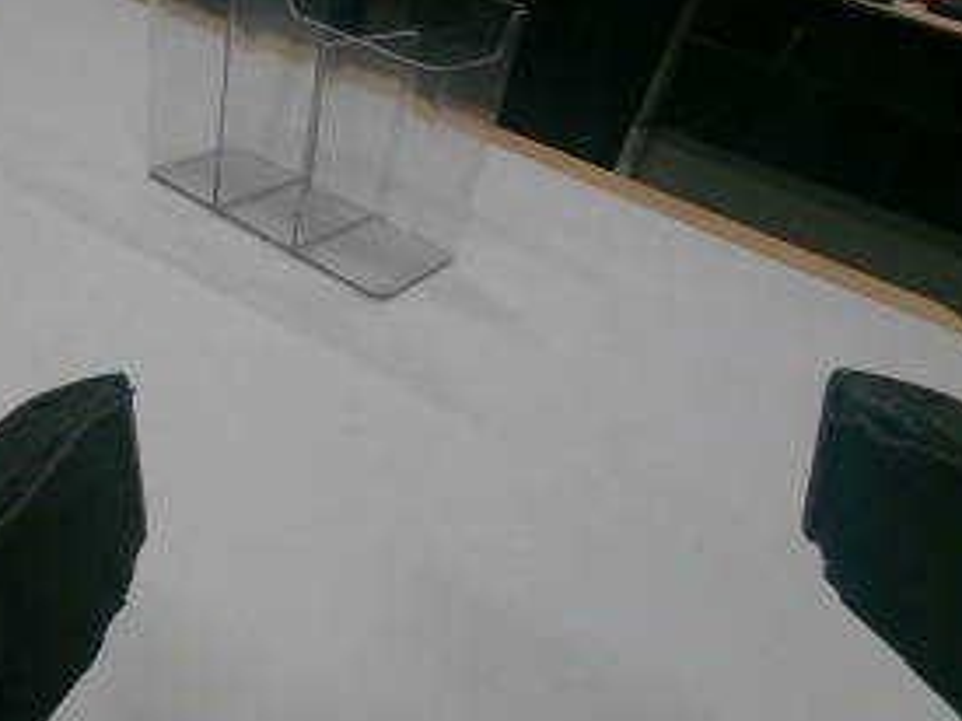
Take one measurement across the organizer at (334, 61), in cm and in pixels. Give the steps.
Physical span ≈ 13.4 cm
Edges: (151, 61), (481, 154)
Span in the image = √((481 - 151)² + (154 - 61)²) = 343 px
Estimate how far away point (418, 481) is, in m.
0.213
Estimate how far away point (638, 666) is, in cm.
18.0
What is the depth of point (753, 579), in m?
0.212
